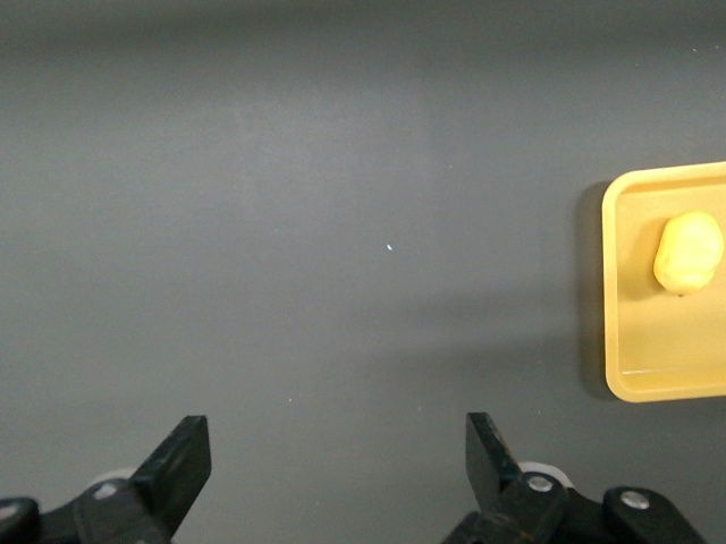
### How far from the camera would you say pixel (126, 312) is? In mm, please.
536 millimeters.

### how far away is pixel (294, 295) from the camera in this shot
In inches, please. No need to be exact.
21 inches.

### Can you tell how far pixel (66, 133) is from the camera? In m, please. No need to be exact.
0.51 meters.

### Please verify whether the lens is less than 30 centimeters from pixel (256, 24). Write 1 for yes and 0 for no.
0

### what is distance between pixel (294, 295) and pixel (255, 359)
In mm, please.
95 millimeters.

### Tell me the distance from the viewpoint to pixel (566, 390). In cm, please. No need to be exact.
53 centimeters.

